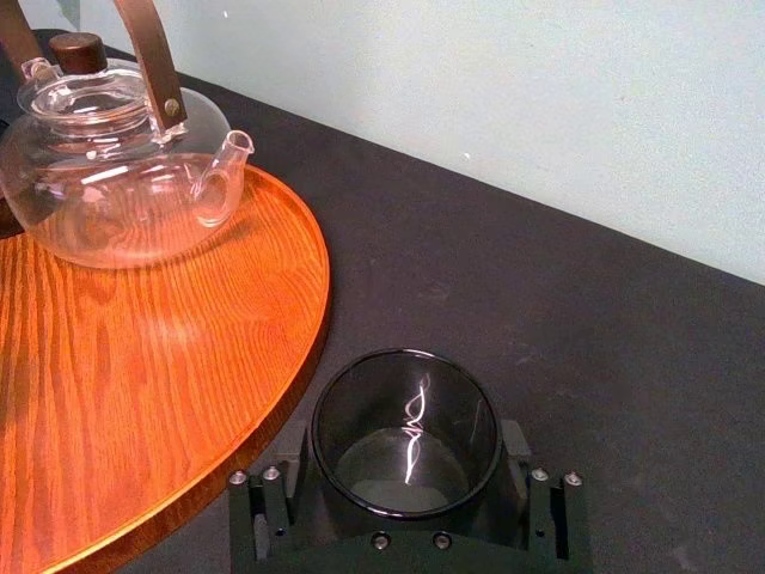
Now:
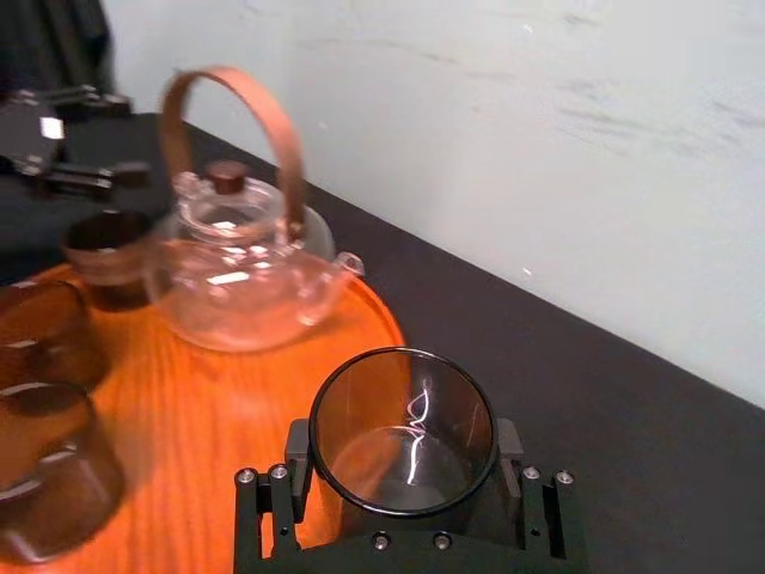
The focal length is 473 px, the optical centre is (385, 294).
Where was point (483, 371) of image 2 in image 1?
[418, 263]
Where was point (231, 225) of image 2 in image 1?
[92, 109]
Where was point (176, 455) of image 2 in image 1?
[60, 386]
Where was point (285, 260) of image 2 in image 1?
[167, 150]
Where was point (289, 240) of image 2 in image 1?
[166, 125]
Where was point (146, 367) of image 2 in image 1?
[24, 297]
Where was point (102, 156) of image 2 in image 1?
out of view
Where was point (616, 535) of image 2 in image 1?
[563, 413]
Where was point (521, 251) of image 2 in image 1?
[457, 134]
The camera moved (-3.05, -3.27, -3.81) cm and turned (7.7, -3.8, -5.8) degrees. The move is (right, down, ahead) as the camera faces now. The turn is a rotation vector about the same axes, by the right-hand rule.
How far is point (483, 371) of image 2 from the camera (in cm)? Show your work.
Match in image 1: (418, 263)
Lens distortion: small
Corrected for the turn = (418, 263) rotated by (-7.7, 3.8, 5.8) degrees = (450, 332)
Shift in y = 332 - 371 = -39 px
Pixels from centre = 332 - 294 = 38 px
Depth = (focal length · move down - pixels from centre · move ahead) / shift = (473 · (-3.27) - 38 · (-3.81)) / (-39) = (-1546.71 - (-144.78)) / (-39) = -1401.93 / (-39) = 35.9 cm
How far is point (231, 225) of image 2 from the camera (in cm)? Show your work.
Match in image 1: (92, 109)
Lens distortion: small
Corrected for the turn = (92, 109) rotated by (-7.7, 3.8, 5.8) degrees = (161, 160)
Shift in x = 161 - 231 = -70 px
Pixels from centre = 161 - 385 = -224 px
Depth = (focal length · move right - pixels from centre · move ahead) / shift = (473 · (-3.05) - (-224) · (-3.81)) / (-70) = (-1442.65 - 853.44) / (-70) = -2296.09 / (-70) = 32.8 cm
